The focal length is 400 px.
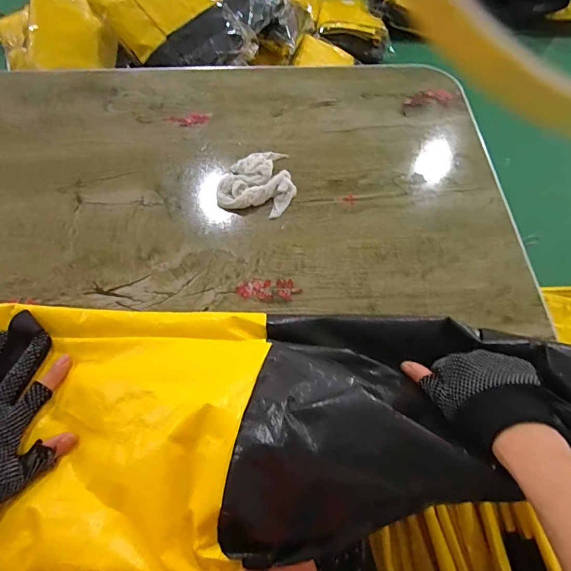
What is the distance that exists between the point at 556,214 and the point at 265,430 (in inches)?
60.44

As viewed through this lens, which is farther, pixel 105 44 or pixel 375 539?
pixel 105 44

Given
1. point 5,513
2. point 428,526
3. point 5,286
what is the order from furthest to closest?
point 428,526
point 5,286
point 5,513

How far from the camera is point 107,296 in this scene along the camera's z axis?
0.458 metres

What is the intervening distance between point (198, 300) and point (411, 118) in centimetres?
41.9

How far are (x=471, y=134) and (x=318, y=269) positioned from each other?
1.073ft

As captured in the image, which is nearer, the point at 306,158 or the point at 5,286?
the point at 5,286

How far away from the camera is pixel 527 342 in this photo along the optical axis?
0.388 meters

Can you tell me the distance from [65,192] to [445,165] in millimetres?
514

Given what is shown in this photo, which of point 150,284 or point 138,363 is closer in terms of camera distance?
point 138,363

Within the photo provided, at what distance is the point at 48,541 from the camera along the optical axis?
336 millimetres

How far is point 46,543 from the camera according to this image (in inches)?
13.22

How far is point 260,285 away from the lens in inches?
18.50

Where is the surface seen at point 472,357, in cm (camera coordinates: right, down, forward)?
(17.8, 6.9, 37.8)

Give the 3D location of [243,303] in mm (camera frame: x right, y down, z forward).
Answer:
(-49, 21, 459)

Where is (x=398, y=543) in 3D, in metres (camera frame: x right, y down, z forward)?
(0.192, 0.437, 0.674)

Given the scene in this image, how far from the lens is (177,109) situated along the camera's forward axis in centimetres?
58.2

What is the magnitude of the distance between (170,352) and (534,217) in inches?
60.41

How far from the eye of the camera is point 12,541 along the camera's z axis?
0.346m

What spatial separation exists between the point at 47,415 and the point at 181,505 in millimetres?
173

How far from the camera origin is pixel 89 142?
540 millimetres

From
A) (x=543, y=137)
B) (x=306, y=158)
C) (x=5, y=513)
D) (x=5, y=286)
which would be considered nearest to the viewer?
(x=5, y=513)

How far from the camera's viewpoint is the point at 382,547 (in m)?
0.668
